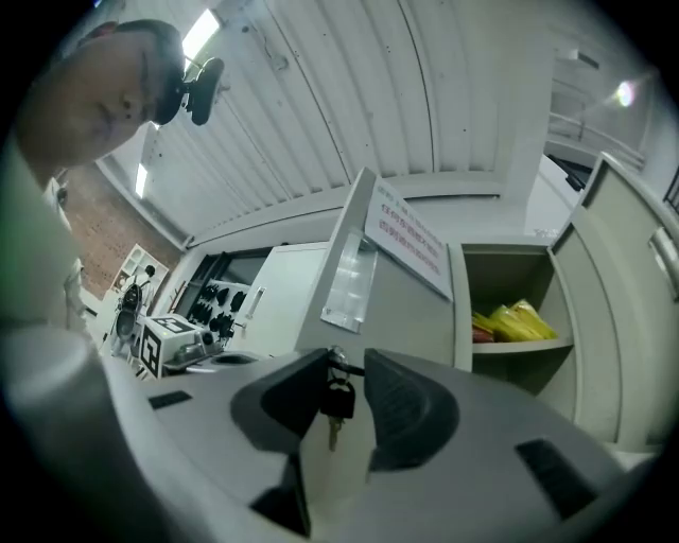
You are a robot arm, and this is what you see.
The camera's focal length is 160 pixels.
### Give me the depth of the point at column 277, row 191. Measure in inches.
64 in

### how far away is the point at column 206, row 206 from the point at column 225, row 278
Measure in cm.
126 cm

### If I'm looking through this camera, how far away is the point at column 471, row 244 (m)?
0.31 m

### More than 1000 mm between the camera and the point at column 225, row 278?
yes

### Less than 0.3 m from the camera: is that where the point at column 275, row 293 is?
no

